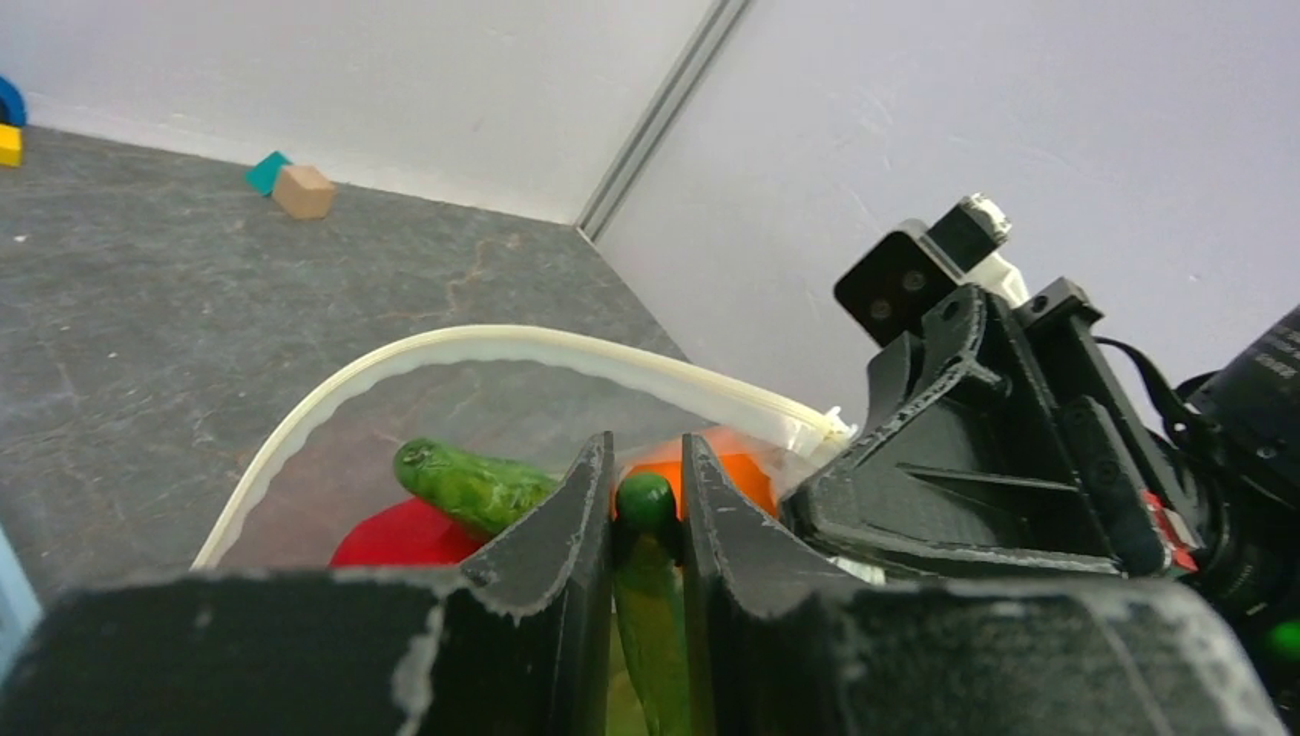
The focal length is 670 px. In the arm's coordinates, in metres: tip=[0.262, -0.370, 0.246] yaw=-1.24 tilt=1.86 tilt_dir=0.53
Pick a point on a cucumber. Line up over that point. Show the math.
Cucumber: pixel (485, 489)
Going straight down, the gripper lands: below the picture
Error right in the picture ≈ -0.027 m
Error up in the picture ≈ 0.000 m
Picture right, in the arm's axes = (cos(yaw), sin(yaw)) = (cos(-1.24), sin(-1.24)) = (0.325, -0.946)
Picture up, in the arm's axes = (-sin(yaw), cos(yaw)) = (0.946, 0.325)
Move = error right × picture right + error up × picture up = -0.027 × (0.325, -0.946) + 0.000 × (0.946, 0.325) = (-0.009, 0.026) m
Target = tip + move = (0.262, -0.370) + (-0.009, 0.026) = (0.253, -0.344) m
Length of the move = √((-0.009)² + 0.026²) = 0.028 m
Already lined up (within 0.02 m)? 0.028 ≥ 0.02, so no
